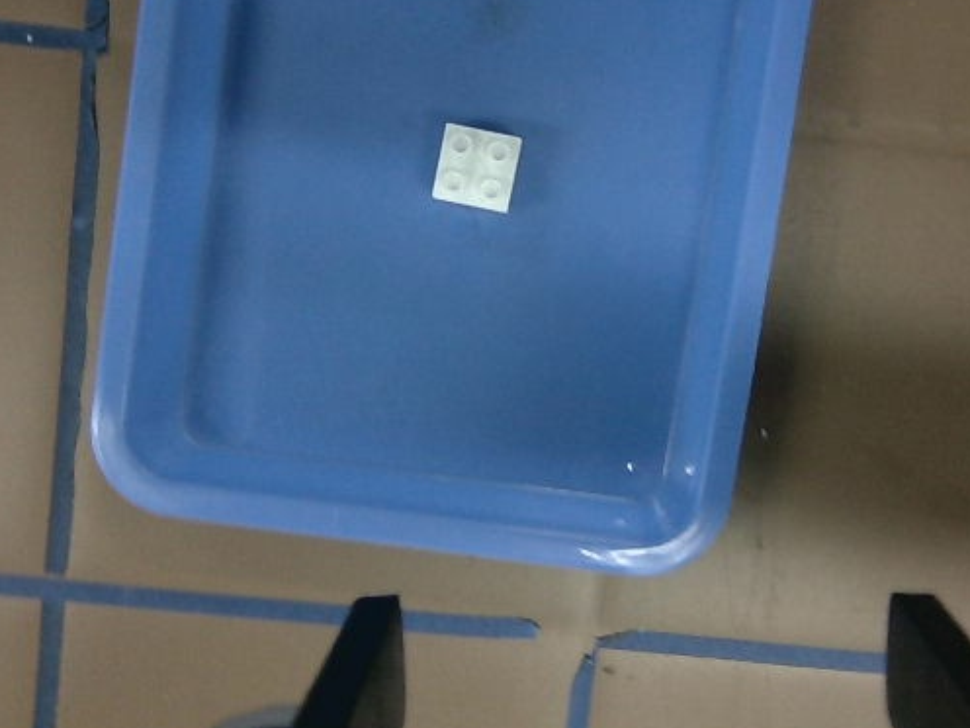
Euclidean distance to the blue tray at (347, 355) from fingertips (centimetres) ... 26.9
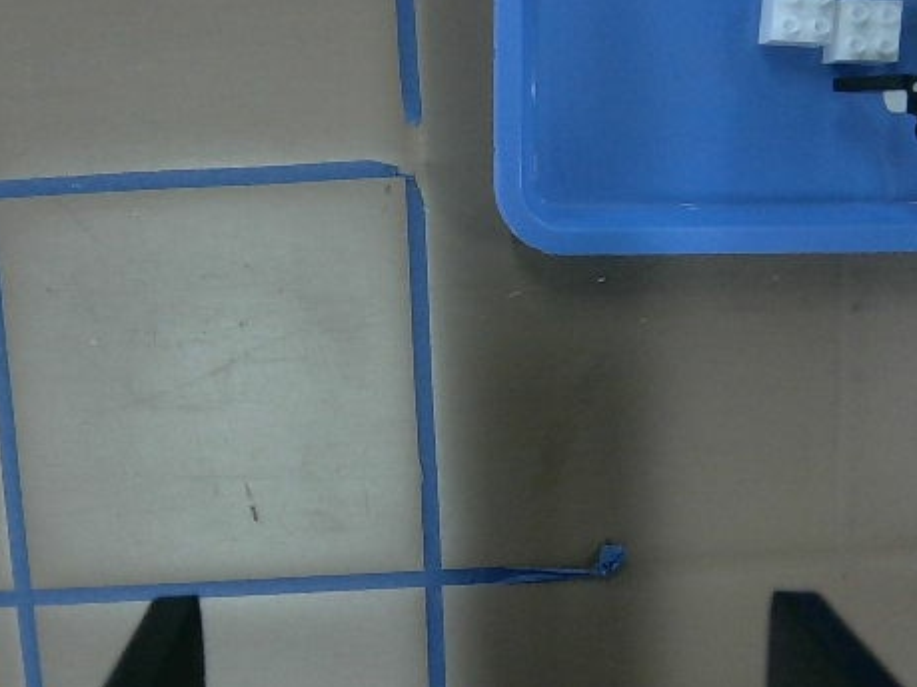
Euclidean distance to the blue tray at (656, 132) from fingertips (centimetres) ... 39.3
